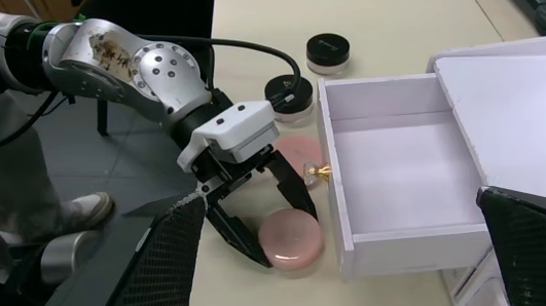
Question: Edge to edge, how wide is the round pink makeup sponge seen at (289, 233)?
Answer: It measures about 5.1 cm.

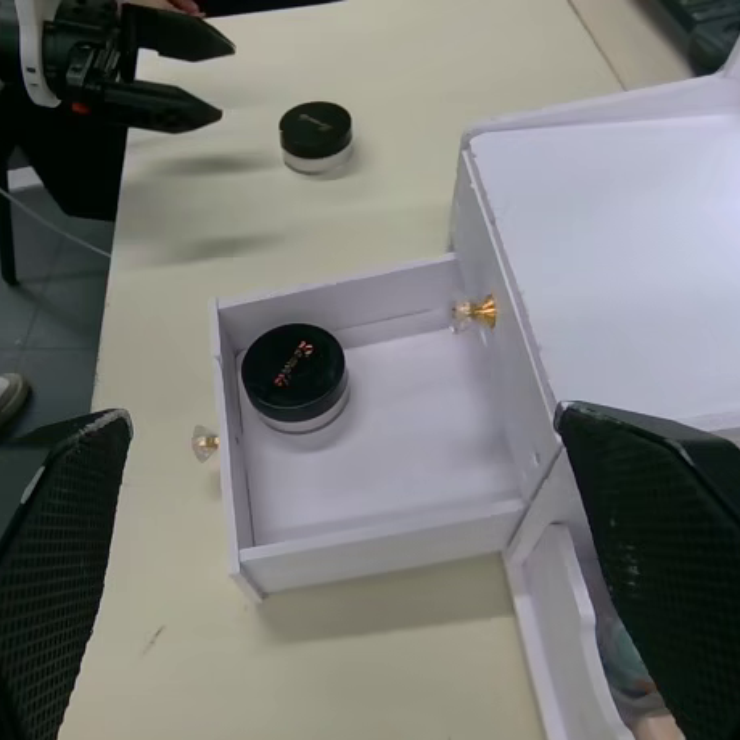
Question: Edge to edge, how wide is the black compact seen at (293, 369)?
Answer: It measures about 5.0 cm.

